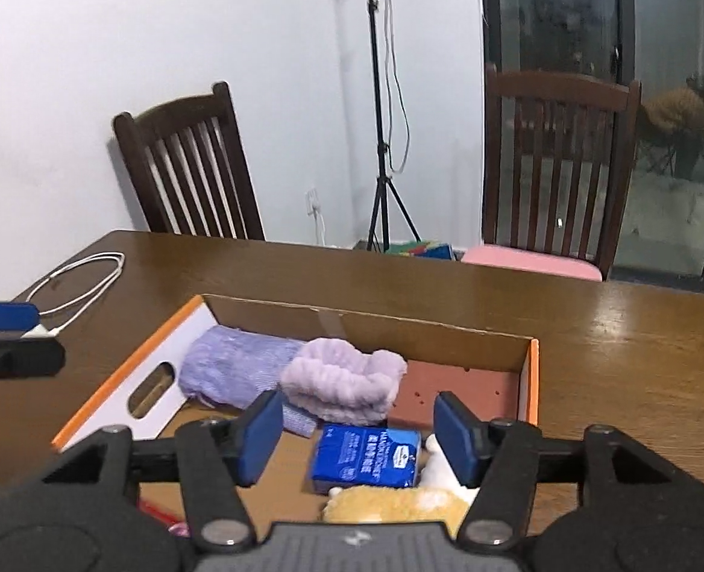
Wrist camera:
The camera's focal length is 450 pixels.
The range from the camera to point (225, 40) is 108 centimeters.
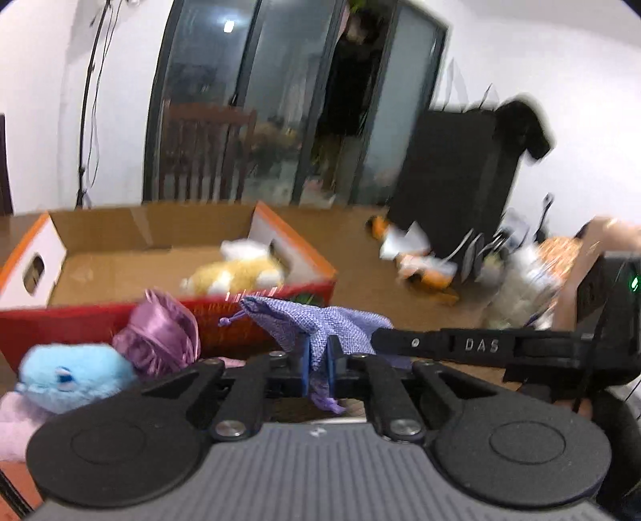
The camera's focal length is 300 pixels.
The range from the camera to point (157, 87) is 139 centimeters.
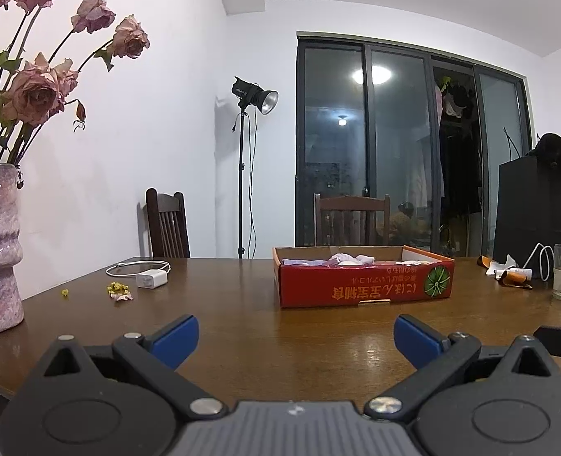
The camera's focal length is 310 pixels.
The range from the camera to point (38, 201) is 51 centimeters.
